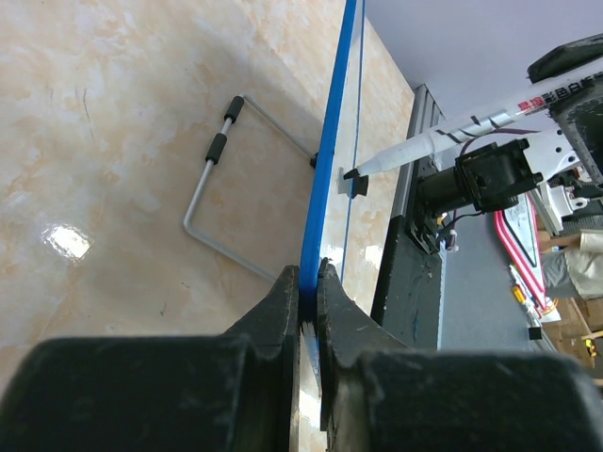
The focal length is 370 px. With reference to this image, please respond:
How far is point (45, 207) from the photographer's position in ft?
0.637

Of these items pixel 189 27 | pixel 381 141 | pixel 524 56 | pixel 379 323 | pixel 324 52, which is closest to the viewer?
pixel 189 27

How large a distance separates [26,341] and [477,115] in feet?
0.729

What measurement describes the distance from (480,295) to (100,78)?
0.642 metres

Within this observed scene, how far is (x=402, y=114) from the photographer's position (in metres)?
0.627

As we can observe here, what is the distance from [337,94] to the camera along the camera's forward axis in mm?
154

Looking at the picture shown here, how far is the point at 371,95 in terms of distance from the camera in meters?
0.553

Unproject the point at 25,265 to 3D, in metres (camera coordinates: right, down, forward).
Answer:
(-0.140, 0.019, 0.181)

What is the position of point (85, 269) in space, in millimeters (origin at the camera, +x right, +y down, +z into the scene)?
(-121, 24, 200)

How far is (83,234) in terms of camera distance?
205 millimetres

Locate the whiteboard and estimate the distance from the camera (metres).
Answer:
[332, 141], 0.141 metres

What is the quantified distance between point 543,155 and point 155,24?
1.475ft

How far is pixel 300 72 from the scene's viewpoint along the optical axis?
421 mm

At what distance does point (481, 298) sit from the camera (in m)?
0.648

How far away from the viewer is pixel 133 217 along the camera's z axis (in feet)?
0.749

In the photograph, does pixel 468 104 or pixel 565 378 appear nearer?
pixel 565 378

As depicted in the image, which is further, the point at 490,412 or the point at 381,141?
the point at 381,141

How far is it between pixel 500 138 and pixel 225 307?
72.6 centimetres
